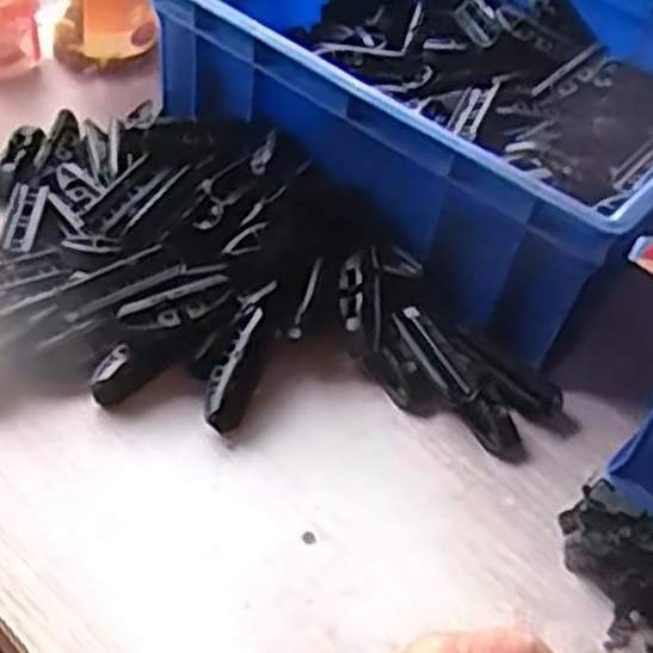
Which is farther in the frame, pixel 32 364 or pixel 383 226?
pixel 383 226

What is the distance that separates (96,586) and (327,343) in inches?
7.30

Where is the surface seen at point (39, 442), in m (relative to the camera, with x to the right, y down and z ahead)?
(-0.151, 0.061, 0.494)

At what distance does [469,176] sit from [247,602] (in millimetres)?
248

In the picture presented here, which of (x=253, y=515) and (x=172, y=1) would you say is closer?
(x=253, y=515)

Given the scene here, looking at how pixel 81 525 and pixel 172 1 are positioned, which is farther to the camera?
pixel 172 1

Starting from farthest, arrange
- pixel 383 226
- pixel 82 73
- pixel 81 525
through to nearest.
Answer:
pixel 82 73 → pixel 383 226 → pixel 81 525

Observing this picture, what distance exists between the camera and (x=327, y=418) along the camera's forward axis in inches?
20.75

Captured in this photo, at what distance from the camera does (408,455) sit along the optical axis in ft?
1.72

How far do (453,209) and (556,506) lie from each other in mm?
169

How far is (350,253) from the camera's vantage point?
56.5 cm

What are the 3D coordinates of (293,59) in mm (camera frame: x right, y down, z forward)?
(-20, -155, 551)

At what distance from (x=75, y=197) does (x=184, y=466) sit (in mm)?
207

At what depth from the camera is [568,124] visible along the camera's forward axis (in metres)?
0.65

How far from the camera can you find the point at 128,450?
500mm

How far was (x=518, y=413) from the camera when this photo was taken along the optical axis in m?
0.55

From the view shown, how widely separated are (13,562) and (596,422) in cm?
32.8

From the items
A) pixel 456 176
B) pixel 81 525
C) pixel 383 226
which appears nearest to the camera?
pixel 81 525

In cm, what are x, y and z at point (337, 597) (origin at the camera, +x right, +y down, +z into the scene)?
(0.5, 13.0, 46.0)

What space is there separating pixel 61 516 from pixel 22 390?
0.253ft

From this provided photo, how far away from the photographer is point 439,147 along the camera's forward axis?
51.8 centimetres

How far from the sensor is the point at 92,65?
71.5cm

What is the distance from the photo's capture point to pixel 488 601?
0.47 meters
